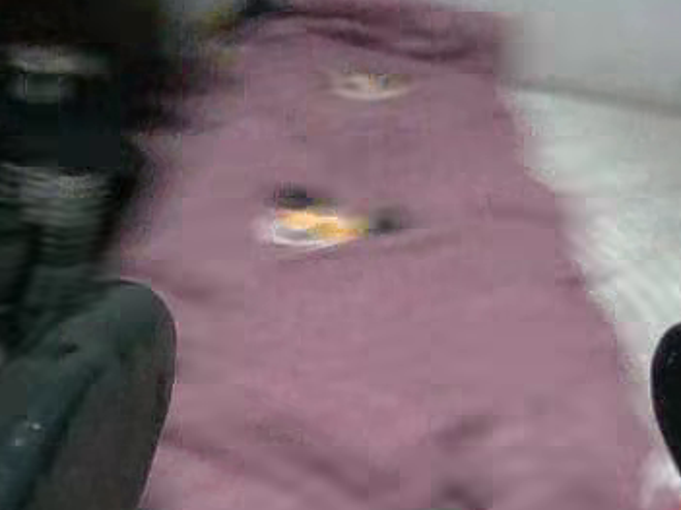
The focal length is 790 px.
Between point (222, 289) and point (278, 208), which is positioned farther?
point (278, 208)

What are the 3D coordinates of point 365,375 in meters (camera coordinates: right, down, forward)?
(0.017, 0.082, 0.537)

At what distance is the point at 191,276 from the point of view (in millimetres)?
629

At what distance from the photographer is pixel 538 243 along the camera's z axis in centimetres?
79.4

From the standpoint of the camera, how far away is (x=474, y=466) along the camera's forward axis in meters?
0.380

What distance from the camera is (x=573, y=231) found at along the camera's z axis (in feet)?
2.785

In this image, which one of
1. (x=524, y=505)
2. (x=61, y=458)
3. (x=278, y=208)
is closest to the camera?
(x=61, y=458)

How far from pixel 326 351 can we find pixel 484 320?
0.148 meters

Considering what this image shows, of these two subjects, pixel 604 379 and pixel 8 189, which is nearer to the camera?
pixel 604 379

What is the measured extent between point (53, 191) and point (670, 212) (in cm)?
80.6

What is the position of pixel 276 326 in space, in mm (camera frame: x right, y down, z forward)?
(-47, 53, 575)

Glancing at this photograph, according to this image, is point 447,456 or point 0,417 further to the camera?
point 447,456

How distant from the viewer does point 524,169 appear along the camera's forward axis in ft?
3.118

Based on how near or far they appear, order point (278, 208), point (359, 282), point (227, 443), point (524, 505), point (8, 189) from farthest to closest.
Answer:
1. point (8, 189)
2. point (278, 208)
3. point (359, 282)
4. point (227, 443)
5. point (524, 505)

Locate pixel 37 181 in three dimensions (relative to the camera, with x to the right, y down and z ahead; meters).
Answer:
(-0.397, -0.096, 1.057)

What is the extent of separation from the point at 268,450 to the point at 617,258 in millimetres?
527

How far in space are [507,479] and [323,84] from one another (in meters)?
0.843

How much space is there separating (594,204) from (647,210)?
7.2cm

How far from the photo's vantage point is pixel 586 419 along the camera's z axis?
51.2cm

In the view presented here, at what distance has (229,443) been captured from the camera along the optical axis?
446 mm

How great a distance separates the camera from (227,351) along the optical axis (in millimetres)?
535

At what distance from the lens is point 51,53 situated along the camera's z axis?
3.541 feet

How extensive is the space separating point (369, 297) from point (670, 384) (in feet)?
1.782
